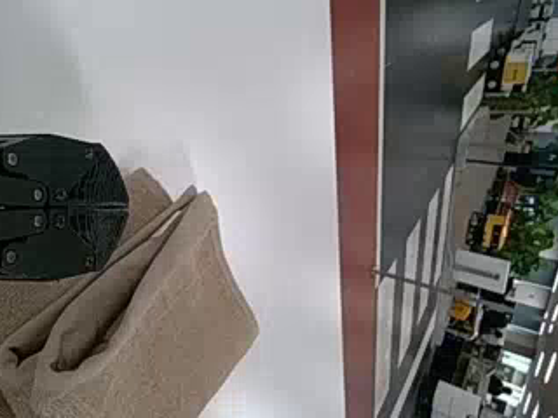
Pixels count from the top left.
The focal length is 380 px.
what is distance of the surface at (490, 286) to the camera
The surface at (490, 286) lies at roughly 277.1in from the camera.
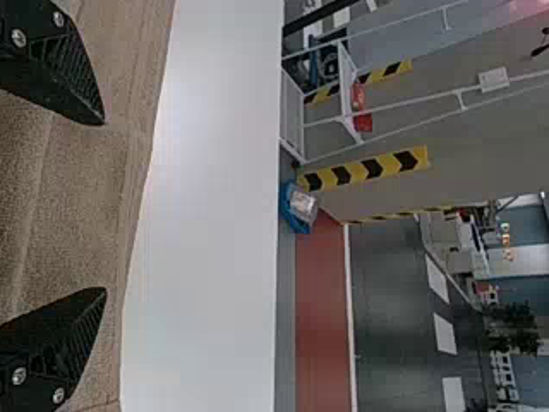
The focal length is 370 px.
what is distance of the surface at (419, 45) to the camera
The surface at (419, 45) lies at roughly 90.6in from the camera.
